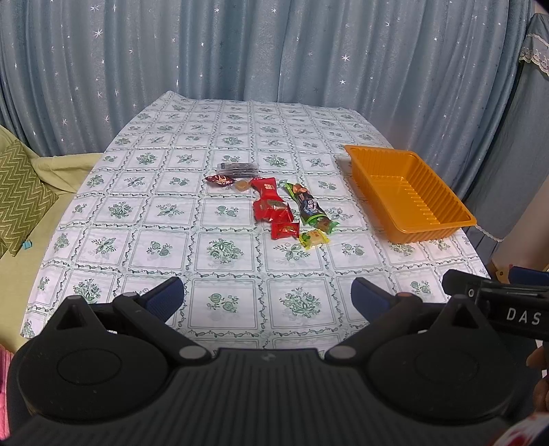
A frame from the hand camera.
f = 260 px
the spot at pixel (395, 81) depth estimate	92.9 centimeters
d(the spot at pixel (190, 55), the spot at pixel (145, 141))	45.4 centimeters
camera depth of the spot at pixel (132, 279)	32.0 centimeters
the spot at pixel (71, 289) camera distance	28.6 centimeters
